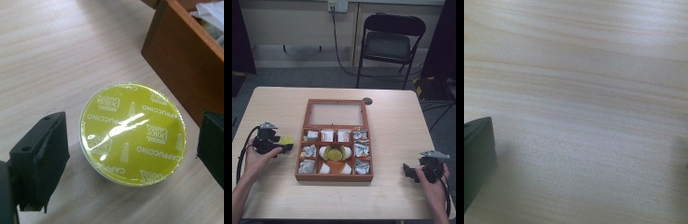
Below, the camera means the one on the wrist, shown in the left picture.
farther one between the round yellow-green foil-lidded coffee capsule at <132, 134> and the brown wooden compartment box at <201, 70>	the brown wooden compartment box
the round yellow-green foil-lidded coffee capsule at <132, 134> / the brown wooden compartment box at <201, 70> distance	6 cm
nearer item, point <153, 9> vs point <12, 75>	point <12, 75>
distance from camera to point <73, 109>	14 cm
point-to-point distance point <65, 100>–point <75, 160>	4 cm
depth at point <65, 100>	14 cm
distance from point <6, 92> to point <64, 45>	6 cm
